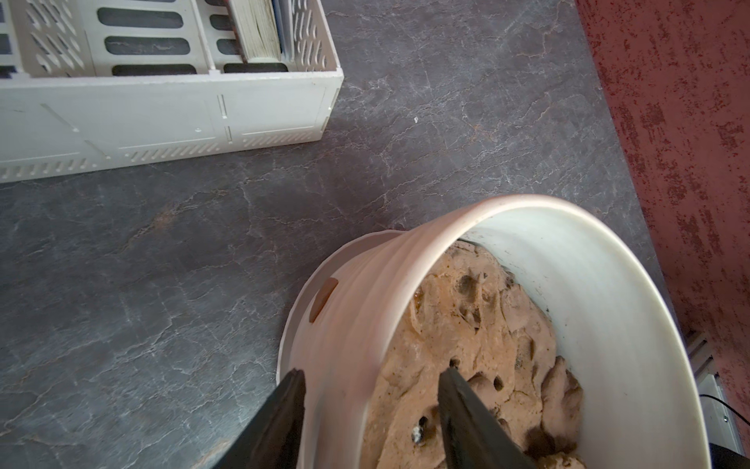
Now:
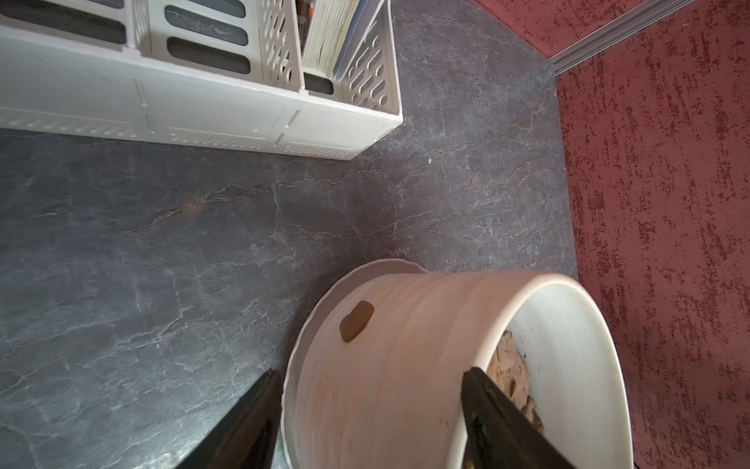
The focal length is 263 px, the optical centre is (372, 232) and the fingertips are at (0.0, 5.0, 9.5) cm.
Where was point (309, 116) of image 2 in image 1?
[238, 98]
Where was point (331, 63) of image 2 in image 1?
[275, 44]
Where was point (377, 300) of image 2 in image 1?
[343, 274]
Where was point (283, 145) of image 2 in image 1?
[238, 139]
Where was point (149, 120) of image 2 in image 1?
[95, 146]
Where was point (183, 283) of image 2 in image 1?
[167, 292]
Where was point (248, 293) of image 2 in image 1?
[233, 293]
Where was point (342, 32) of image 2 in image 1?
[267, 3]
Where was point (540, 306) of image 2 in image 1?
[539, 244]
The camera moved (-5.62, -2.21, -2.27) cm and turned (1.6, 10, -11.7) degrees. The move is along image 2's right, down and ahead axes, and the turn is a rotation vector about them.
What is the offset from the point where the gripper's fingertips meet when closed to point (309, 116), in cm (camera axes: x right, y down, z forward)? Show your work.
In image 1: (238, 98)
Lens distortion: small
With the camera's turn undone = (238, 98) rotated by (-1.6, -10, 11.7) degrees = (211, 63)
Shift in x = 211 − 309 = -98 px
Pixels from centre = 211 − 372 = -161 px
Depth = (focal length × move right − pixels from centre × move ahead) / shift = (263 × (-5.62) − (-161) × (-2.27)) / (-98) = (-1478.06 − 365.47) / (-98) = -1843.53 / (-98) = 18.8 cm
Right of the camera ≈ -4.5 cm
Down from the camera ≈ -7.8 cm
From the fingertips = (right, down, depth) − fingertips = (-4.5, -7.8, 18.8) − (0.0, 5.0, 9.5) = (-4.5, -12.8, 9.3) cm
Between the fingers? no
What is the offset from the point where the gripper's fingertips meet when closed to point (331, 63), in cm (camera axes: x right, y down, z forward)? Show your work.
In image 1: (275, 44)
Lens distortion: small
With the camera's turn undone = (275, 44) rotated by (-1.6, -10, 11.7) degrees = (265, 21)
Shift in x = 265 − 331 = -66 px
Pixels from centre = 265 − 372 = -107 px
Depth = (focal length × move right − pixels from centre × move ahead) / shift = (263 × (-5.62) − (-107) × (-2.27)) / (-66) = (-1478.06 − 242.89) / (-66) = -1720.95 / (-66) = 26.1 cm
Right of the camera ≈ -4.1 cm
Down from the camera ≈ -15.7 cm
From the fingertips = (right, down, depth) − fingertips = (-4.1, -15.7, 26.1) − (0.0, 5.0, 9.5) = (-4.1, -20.7, 16.6) cm
Between the fingers? no
